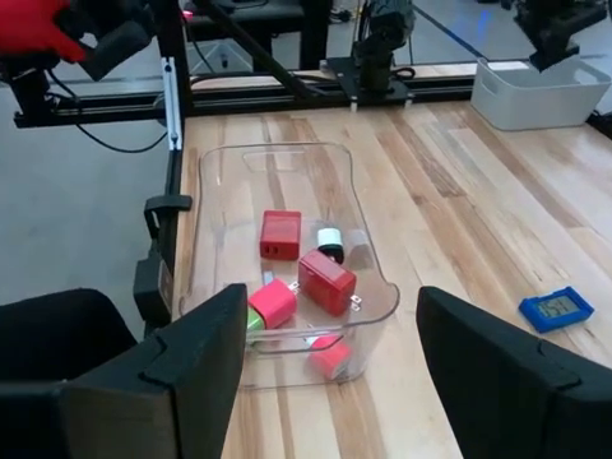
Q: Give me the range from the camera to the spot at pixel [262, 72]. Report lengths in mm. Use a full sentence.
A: In this image, the depth of the spot at pixel [262, 72] is roughly 850 millimetres.
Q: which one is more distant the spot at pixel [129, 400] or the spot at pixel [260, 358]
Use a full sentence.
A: Between the spot at pixel [260, 358] and the spot at pixel [129, 400], the one that lies farther from the camera is the spot at pixel [260, 358].
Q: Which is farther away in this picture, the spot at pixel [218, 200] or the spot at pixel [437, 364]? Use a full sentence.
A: Looking at the spot at pixel [218, 200] and the spot at pixel [437, 364], the one further back is the spot at pixel [218, 200].
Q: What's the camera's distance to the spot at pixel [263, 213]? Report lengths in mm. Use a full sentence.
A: The distance from the camera to the spot at pixel [263, 213] is 551 millimetres.
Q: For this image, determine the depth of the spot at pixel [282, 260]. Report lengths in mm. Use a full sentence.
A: From where the picture was taken, the spot at pixel [282, 260] is about 487 millimetres away.
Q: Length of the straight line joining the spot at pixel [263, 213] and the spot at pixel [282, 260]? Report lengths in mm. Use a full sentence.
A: The segment joining the spot at pixel [263, 213] and the spot at pixel [282, 260] has a length of 91 millimetres.
